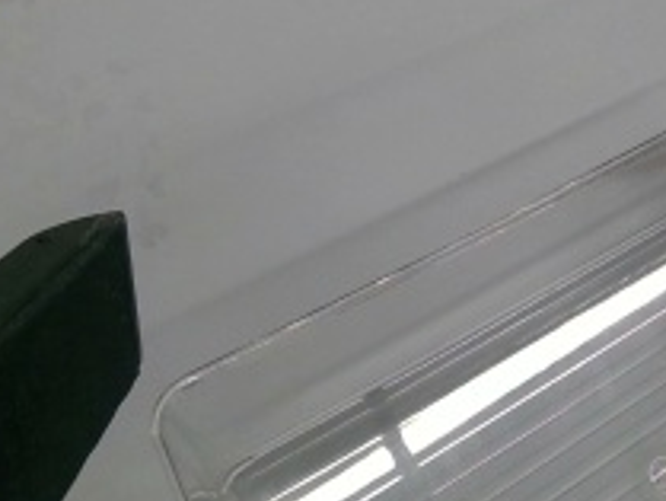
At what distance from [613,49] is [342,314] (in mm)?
188

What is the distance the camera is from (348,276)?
0.865 ft

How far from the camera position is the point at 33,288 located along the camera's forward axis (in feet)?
0.248

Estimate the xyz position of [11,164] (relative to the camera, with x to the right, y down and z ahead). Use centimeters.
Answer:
(-13.3, -3.6, 29.4)

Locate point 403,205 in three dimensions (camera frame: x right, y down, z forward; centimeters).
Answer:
(2.9, -1.8, 27.8)

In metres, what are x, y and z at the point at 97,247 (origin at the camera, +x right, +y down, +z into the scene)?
(-0.028, -0.001, 0.085)

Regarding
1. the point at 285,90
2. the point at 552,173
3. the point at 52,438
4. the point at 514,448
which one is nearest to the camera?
the point at 52,438

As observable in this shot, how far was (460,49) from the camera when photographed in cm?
32.0

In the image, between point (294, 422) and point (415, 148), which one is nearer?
point (294, 422)

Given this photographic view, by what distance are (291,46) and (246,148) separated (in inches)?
2.46

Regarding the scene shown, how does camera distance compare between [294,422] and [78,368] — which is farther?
[294,422]

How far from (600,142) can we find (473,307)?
0.330ft

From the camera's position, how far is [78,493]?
0.230 m

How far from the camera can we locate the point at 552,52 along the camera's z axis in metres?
0.318

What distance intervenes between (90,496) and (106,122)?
0.153 metres

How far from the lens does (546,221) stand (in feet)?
0.893

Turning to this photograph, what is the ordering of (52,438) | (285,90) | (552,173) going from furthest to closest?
(285,90) → (552,173) → (52,438)

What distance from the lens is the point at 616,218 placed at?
27.2cm

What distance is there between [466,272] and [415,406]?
0.182 feet

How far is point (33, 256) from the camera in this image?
0.270ft

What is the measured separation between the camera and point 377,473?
0.228 metres

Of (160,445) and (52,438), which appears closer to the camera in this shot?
(52,438)

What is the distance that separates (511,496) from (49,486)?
17.7 centimetres
